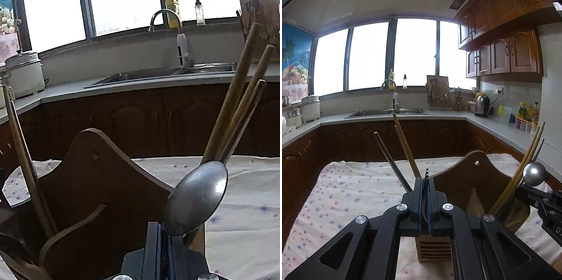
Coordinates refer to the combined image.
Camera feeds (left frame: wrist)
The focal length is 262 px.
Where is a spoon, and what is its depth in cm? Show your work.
Pixel: (197, 198)
Endpoints: (167, 230), (225, 165)
Size in pixels = √((225 - 167)² + (230 - 165)²) = 87 px
Physical size ≈ 3.7 cm
Distance from the camera = focal length × physical size / size in pixels = 262 × 3.7 / 87 = 11.1 cm
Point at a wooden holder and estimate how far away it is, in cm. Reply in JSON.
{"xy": [107, 210], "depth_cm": 17.5}
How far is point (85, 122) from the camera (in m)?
1.320
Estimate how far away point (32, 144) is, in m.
1.293
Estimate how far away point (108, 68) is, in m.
1.771
